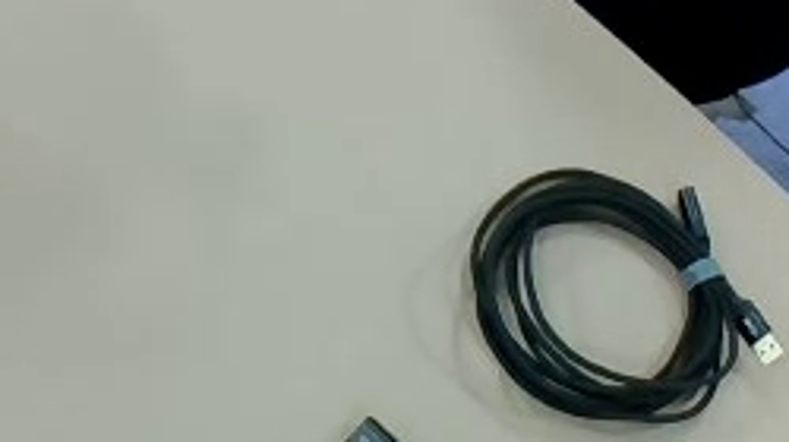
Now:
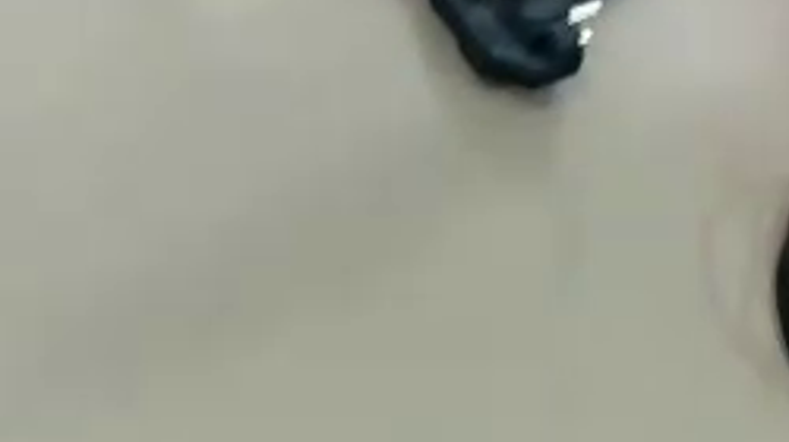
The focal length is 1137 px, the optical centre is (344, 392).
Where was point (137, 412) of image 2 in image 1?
out of view
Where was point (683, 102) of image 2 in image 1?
[346, 206]
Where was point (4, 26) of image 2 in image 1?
out of view
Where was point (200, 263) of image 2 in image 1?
out of view
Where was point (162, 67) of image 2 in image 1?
out of view
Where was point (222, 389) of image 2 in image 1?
out of view
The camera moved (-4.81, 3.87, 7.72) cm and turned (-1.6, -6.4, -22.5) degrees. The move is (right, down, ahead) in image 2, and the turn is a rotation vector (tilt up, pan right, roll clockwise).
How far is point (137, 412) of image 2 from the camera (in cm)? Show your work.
Match in image 1: out of view, so can't triangulate
Depth by eye: about 40.5 cm
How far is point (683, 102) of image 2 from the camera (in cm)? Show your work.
Match in image 1: (346, 206)
Lens distortion: too large to triangulate
Depth by eye: about 46.7 cm
